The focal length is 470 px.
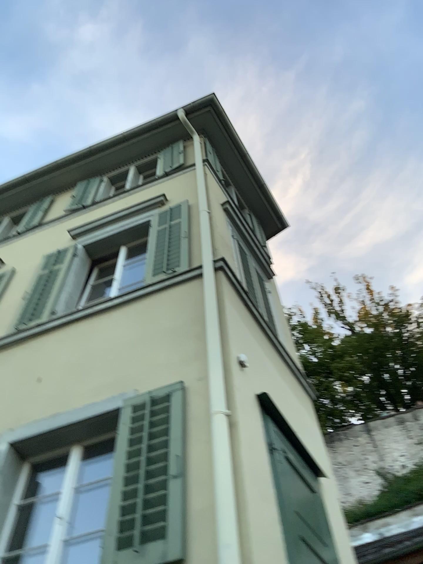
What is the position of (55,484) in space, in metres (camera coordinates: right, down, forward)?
(-1.23, 1.64, 3.72)

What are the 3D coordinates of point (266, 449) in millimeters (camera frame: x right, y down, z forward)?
(375, 1157, 3154)

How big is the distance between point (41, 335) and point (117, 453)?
2.04 metres

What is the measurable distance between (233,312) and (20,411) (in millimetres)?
1915

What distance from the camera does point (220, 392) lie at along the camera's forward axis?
3.00 metres

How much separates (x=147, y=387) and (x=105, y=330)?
1.03 meters

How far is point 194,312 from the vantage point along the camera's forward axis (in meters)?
3.98

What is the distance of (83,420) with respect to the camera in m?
3.45

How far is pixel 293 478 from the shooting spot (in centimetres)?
324

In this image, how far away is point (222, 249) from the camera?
4762 mm

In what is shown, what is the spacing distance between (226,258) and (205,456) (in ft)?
7.54

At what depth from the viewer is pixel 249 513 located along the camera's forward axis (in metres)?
2.36

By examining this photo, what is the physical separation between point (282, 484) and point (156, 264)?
2573mm

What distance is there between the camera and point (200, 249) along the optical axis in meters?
4.54

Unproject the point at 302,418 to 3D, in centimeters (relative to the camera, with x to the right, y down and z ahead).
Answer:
(90, 140, 464)

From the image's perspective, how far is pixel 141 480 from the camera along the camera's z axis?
2693mm

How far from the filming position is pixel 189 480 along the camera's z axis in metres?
2.61

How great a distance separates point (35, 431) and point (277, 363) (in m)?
2.28
